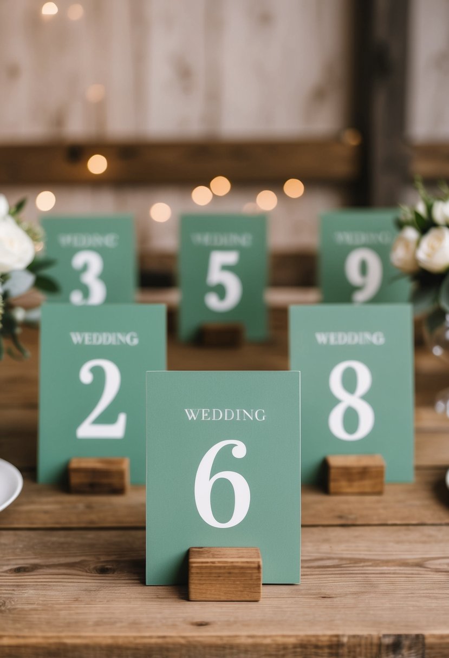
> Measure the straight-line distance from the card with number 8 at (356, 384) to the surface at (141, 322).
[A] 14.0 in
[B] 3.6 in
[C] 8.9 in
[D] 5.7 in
[C]
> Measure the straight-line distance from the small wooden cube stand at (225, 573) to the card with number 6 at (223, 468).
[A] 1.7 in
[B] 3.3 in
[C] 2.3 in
[B]
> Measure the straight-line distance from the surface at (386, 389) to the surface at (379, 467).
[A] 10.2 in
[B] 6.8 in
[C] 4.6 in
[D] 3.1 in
[D]
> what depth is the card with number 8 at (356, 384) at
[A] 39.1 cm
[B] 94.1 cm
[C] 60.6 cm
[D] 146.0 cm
[B]
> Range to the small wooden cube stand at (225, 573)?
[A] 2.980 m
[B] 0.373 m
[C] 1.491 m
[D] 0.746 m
[D]
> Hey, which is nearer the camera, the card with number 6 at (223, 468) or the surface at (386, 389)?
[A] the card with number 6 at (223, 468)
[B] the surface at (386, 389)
[A]
